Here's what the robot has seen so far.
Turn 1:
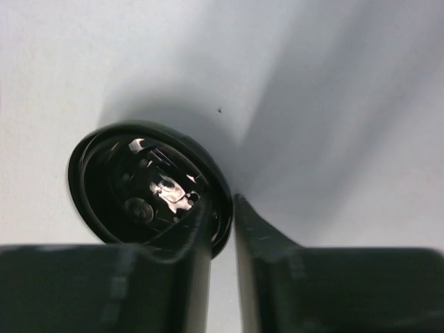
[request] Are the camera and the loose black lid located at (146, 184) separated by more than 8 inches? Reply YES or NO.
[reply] NO.
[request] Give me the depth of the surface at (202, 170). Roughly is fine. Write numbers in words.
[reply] Five inches.
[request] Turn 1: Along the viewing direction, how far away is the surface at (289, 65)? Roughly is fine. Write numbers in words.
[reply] Five inches.
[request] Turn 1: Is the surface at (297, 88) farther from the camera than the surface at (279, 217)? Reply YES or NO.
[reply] NO.
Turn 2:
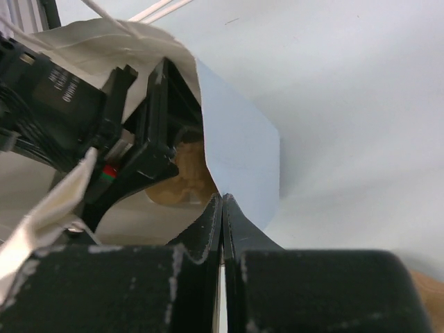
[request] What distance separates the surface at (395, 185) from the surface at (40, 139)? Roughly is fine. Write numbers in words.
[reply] Seventeen inches.
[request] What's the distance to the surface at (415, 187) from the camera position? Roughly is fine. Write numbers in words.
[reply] Sixteen inches.
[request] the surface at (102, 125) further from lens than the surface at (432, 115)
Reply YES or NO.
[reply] NO.
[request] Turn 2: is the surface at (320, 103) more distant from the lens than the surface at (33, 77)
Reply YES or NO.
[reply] YES.
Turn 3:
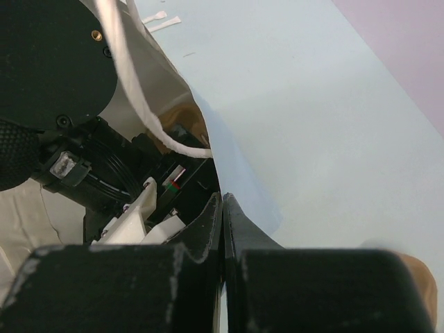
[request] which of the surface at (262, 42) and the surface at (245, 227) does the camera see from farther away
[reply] The surface at (262, 42).
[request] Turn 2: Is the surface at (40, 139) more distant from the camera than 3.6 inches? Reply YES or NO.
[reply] YES.
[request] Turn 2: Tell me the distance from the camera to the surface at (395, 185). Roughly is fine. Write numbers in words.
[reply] Sixteen inches.
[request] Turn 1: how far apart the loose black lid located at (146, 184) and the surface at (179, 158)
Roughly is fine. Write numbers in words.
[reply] One inch.
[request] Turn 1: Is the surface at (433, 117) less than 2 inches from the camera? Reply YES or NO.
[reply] NO.
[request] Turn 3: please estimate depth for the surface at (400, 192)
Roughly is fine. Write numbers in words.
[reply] Nineteen inches.
